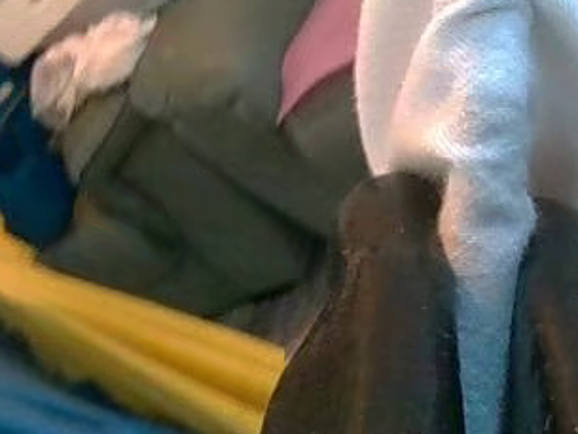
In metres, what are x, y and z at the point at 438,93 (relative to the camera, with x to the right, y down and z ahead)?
(0.015, -0.013, 0.078)

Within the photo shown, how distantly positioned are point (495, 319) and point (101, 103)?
3.992ft

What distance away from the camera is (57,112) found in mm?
1288

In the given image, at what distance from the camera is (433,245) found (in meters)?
0.071

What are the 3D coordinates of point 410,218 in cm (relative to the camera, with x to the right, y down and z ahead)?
(1.2, 0.0, 7.3)

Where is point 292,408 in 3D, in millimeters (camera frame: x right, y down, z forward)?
(0, 16, 64)

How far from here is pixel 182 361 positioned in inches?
35.18

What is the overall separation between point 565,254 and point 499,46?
0.074 feet

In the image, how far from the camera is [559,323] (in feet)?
0.206

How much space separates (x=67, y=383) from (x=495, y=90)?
2.872 feet

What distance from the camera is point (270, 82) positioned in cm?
110.2

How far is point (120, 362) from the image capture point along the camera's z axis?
0.866 m

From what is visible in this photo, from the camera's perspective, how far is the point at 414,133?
0.262 ft

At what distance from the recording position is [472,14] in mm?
77

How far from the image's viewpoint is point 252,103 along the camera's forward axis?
1.095 metres

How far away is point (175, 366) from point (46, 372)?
13.3 centimetres
